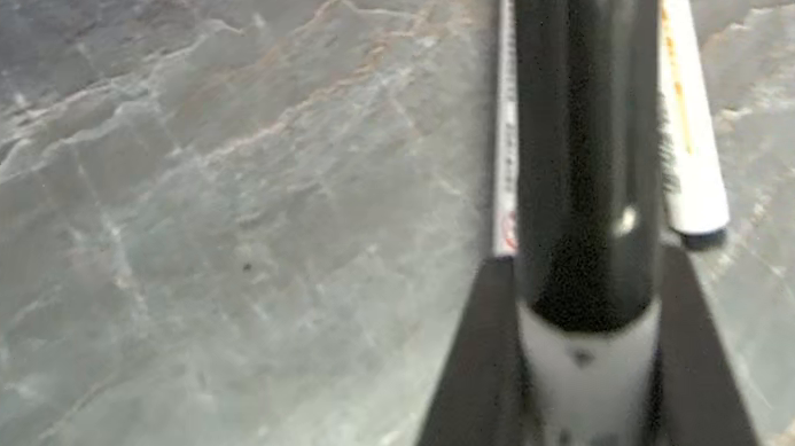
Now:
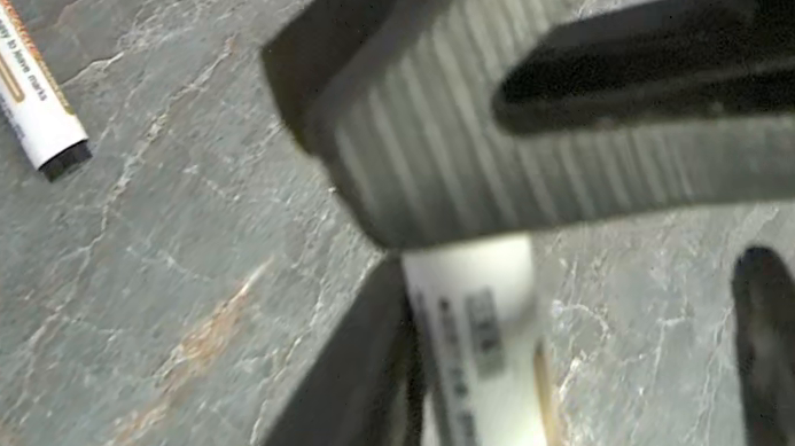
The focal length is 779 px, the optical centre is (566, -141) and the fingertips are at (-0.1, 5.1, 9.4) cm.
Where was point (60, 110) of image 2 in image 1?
[718, 179]
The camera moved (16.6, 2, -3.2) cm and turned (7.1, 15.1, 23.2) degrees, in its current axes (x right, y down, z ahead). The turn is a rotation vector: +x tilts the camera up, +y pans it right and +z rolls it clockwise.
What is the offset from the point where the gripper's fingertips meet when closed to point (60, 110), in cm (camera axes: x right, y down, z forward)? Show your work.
In image 1: (718, 179)
Lens distortion: small
With the camera's turn undone = (718, 179) rotated by (-7.1, -15.1, -23.2) degrees = (654, 233)
Disparity in x = 654 − 60 = 594 px
Pixels from centre = 654 − 566 = 88 px
Depth = (focal length × move right − pixels from centre × move ahead) ÷ disparity = (779 × 16.6 − 88 × (-3.2)) ÷ 594 = (12931.4 − (-281.6)) ÷ 594 = 13213 ÷ 594 = 22.2 cm
Right of the camera ≈ -14.5 cm
Down from the camera ≈ 6.7 cm
Offset = (right, down, depth) − fingertips = (-14.5, 6.7, 22.2) − (-0.1, 5.1, 9.4) = (-14.4, 1.6, 12.8) cm
Between the fingers? no
